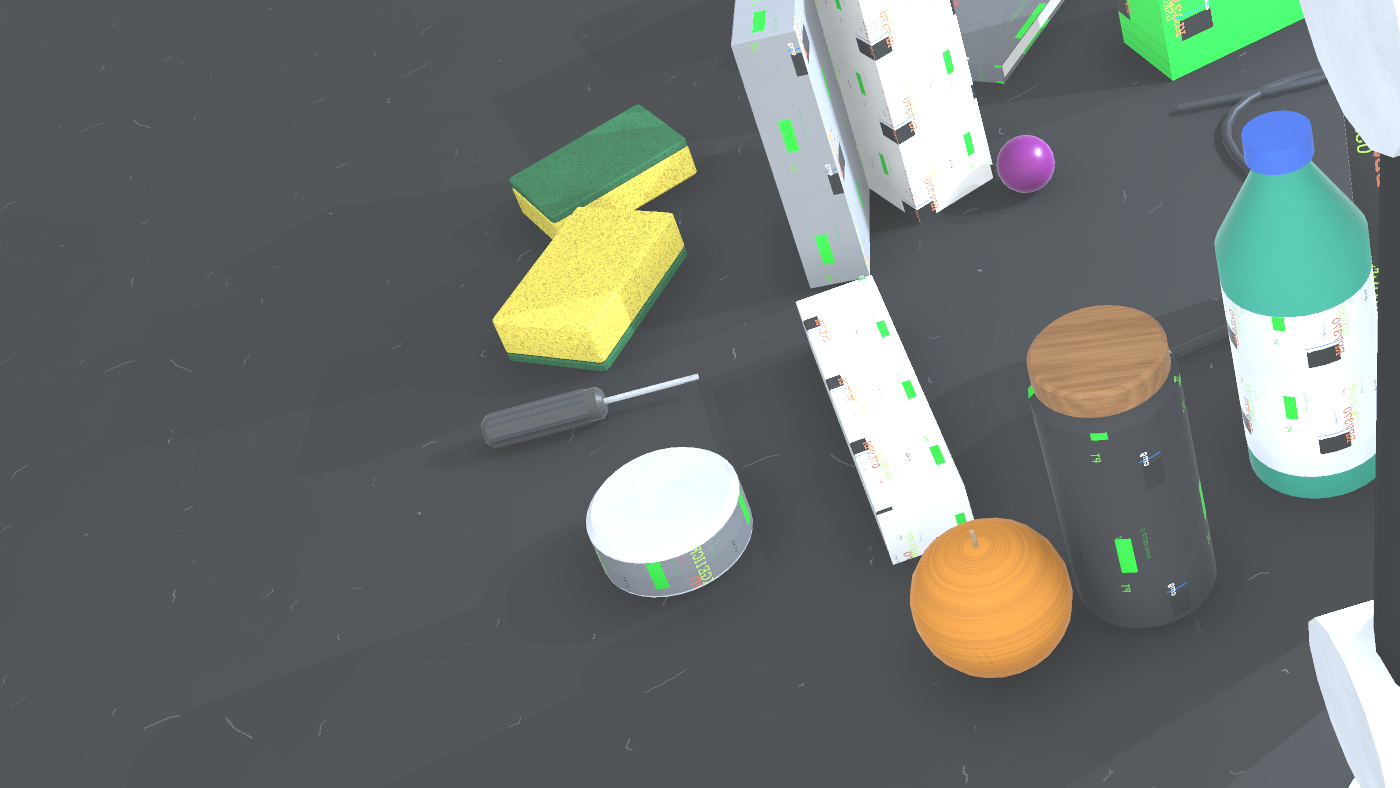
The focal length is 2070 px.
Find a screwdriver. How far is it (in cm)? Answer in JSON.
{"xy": [556, 413], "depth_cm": 120.6}
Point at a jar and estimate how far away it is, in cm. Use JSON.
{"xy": [1122, 465], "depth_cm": 90.7}
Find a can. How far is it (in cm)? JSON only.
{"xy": [669, 521], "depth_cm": 108.1}
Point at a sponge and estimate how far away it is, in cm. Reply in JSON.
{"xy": [591, 288], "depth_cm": 125.9}
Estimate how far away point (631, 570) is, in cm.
107.8
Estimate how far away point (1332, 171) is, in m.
1.19
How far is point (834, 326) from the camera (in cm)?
115.7
